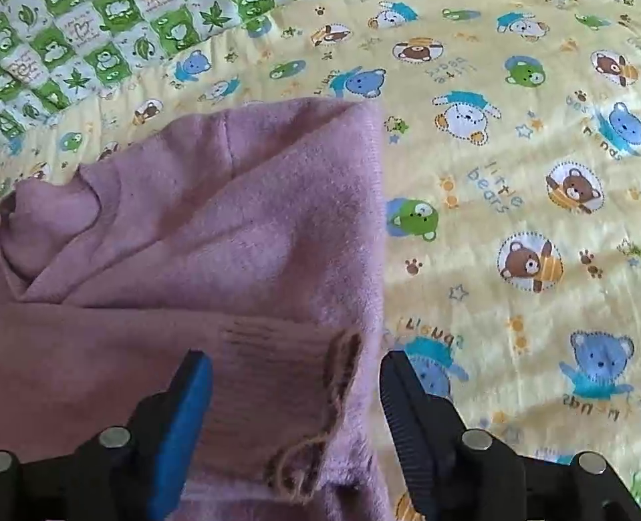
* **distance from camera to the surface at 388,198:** 203 mm
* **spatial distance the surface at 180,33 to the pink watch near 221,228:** can't see any pink watch
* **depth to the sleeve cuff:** 145 mm
